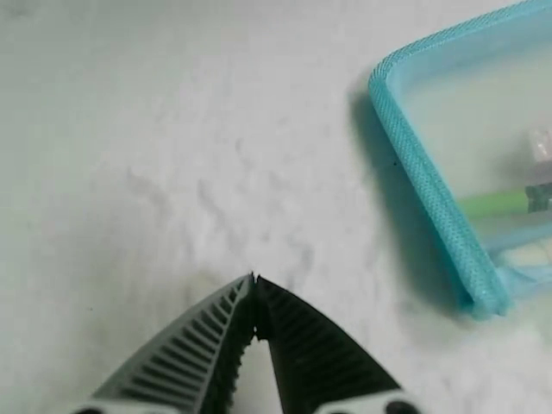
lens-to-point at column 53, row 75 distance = 24.1 cm
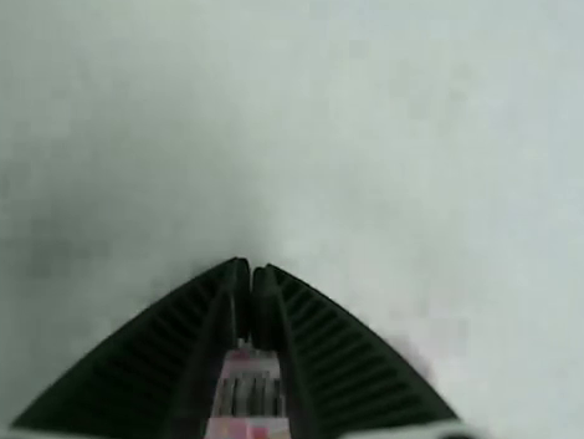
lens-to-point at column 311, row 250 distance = 13.1 cm
